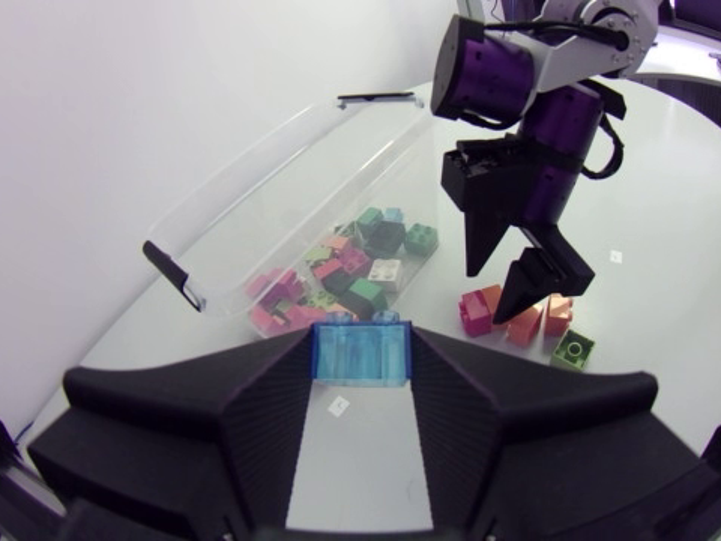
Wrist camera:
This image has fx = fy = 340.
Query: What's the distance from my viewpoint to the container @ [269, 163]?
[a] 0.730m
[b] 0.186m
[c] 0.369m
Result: c
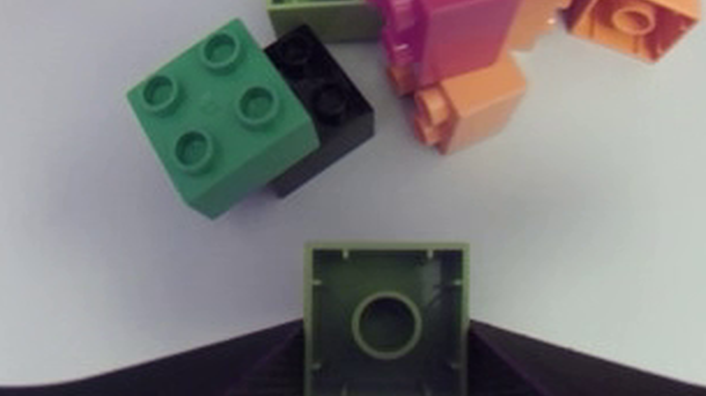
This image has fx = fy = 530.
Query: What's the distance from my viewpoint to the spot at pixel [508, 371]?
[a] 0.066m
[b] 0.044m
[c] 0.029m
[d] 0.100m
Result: a
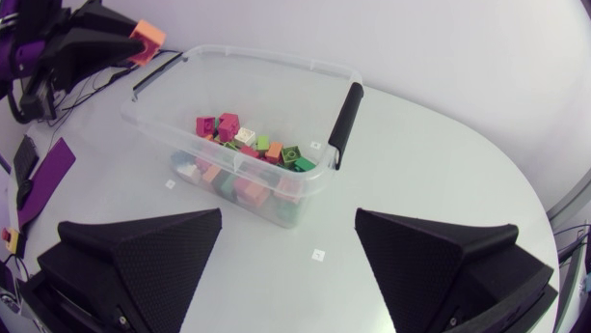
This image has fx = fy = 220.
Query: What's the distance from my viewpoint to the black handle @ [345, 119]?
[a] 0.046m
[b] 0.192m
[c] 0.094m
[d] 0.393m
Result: b
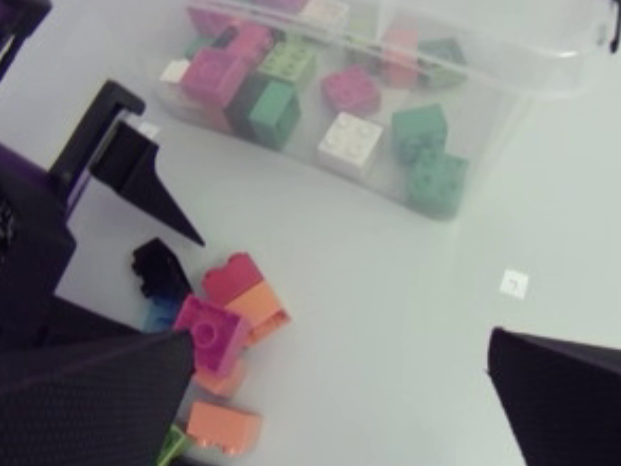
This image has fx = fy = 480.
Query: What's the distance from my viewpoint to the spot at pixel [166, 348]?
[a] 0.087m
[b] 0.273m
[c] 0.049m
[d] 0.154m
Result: a
